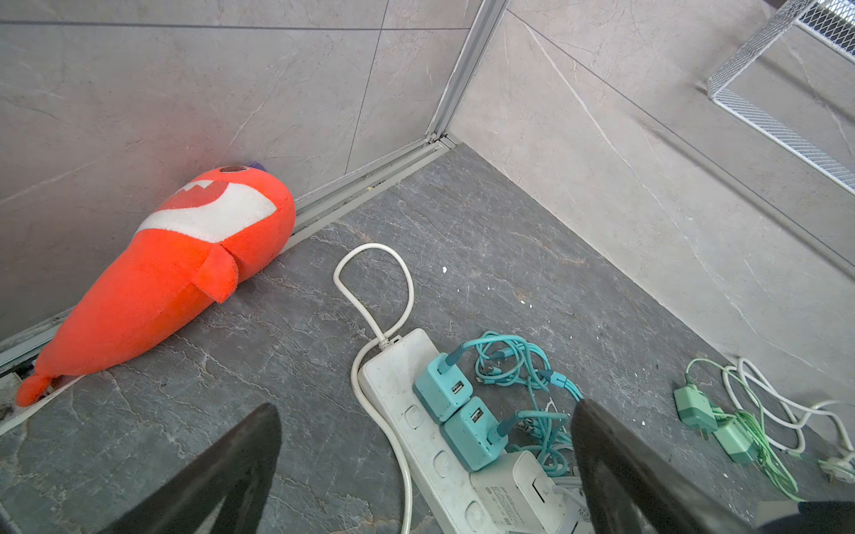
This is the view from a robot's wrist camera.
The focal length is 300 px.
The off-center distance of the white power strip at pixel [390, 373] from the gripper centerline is 3.2 cm left.
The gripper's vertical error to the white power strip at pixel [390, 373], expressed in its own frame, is 12.9 cm down.
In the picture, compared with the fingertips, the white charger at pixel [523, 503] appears lower.
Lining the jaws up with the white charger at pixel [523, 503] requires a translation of 6.8 cm right and 15.2 cm down.
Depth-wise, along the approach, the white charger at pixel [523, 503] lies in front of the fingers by 5.1 cm.
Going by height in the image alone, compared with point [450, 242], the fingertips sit lower.
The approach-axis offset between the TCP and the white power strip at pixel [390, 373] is 14.0 cm.
